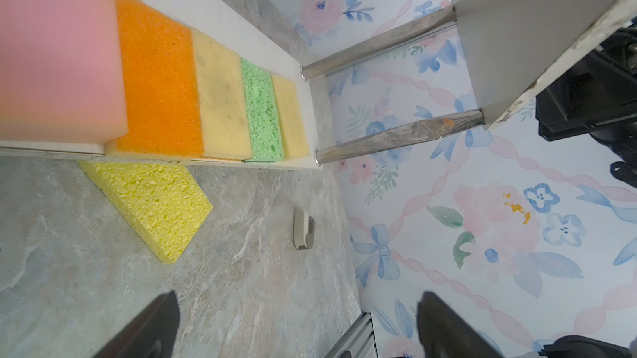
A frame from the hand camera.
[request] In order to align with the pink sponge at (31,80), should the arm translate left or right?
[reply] left
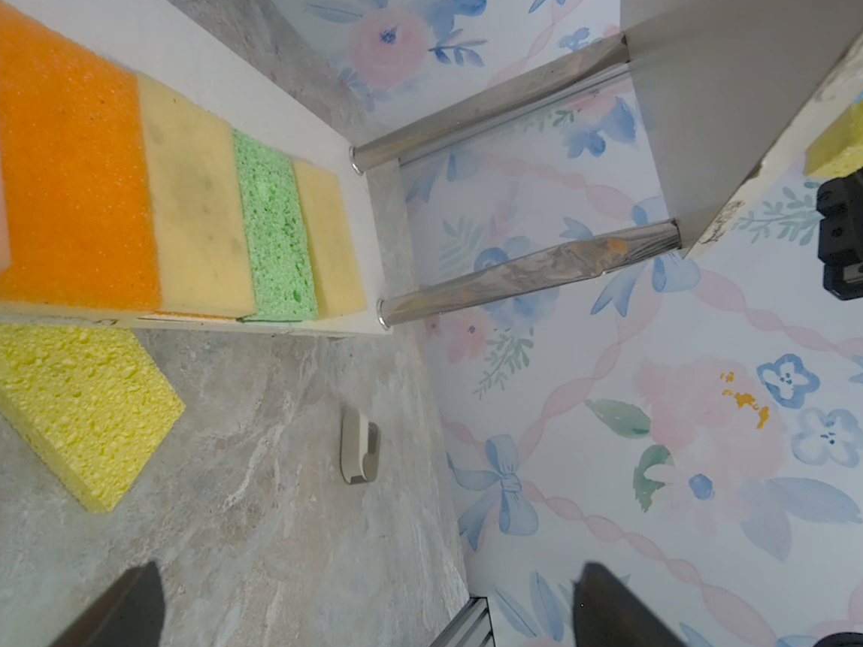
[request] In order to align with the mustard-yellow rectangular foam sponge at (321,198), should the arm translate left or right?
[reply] left
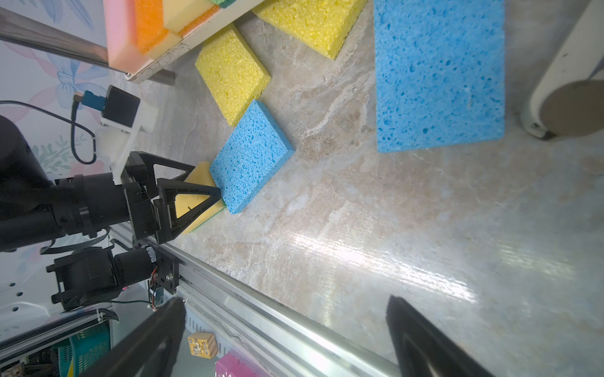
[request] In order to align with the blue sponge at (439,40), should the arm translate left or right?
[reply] right
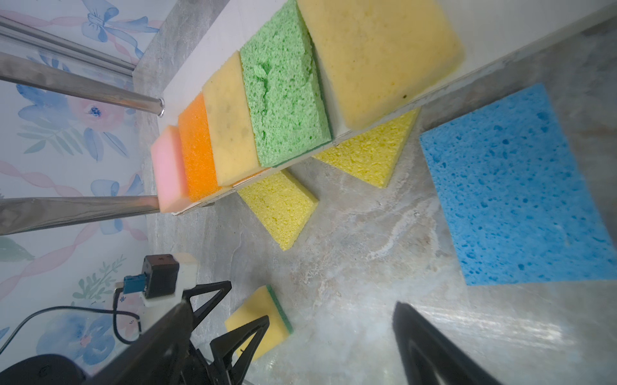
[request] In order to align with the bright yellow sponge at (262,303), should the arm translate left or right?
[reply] left
